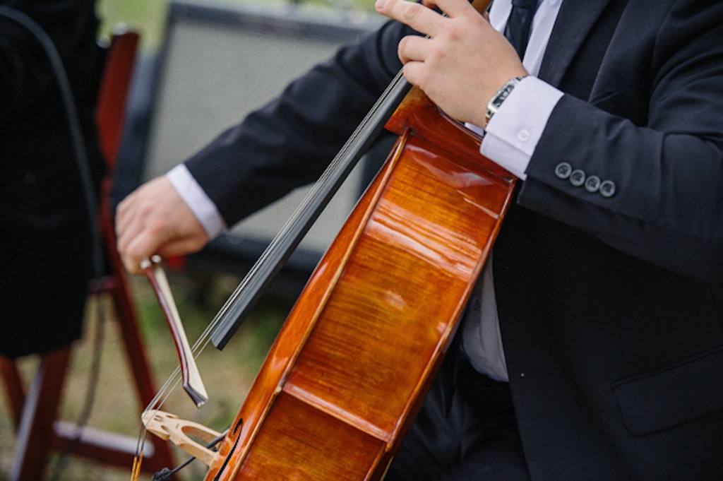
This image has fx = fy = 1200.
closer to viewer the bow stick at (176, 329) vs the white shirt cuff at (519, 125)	The white shirt cuff
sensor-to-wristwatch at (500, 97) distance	1130 mm
